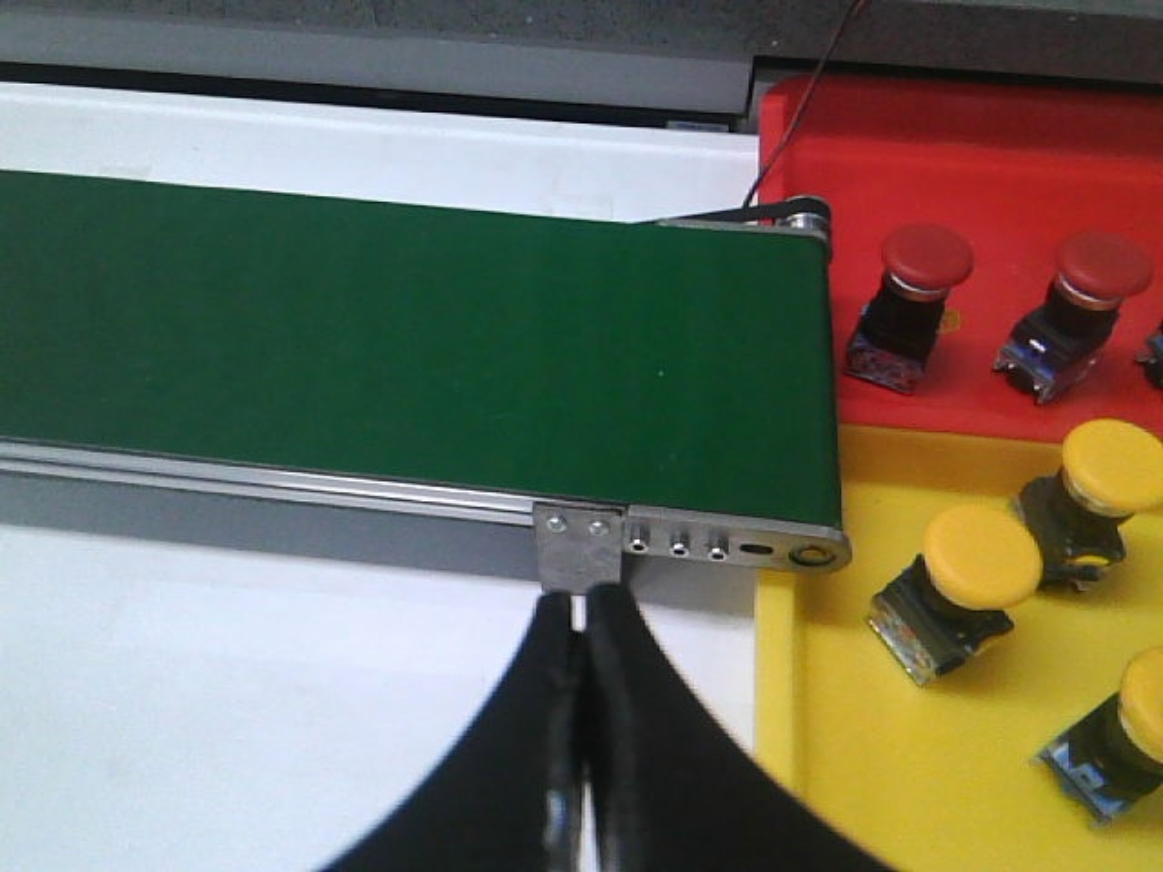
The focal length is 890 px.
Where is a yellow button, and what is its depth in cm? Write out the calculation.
Pixel: (978, 553)
Endpoints: (963, 505), (1001, 607)
Size in the image = √((1001 - 963)² + (607 - 505)²) = 109 px
Real size ≈ 3.5 cm
Distance from the camera = focal length · real size / size in the image = 890 · 3.5 / 109 = 28.6 cm
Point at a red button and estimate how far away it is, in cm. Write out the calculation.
Pixel: (927, 255)
Endpoints: (882, 257), (973, 257)
Size in the image = 973 - 882 = 91 px
Real size ≈ 3.7 cm
Distance from the camera = focal length · real size / size in the image = 890 · 3.7 / 91 = 36.2 cm
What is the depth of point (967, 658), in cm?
32.2
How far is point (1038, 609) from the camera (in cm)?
36.2
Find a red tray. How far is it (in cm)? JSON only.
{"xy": [1023, 168], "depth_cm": 52.4}
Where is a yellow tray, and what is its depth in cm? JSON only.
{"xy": [927, 772], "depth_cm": 32.5}
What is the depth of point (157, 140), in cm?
56.4
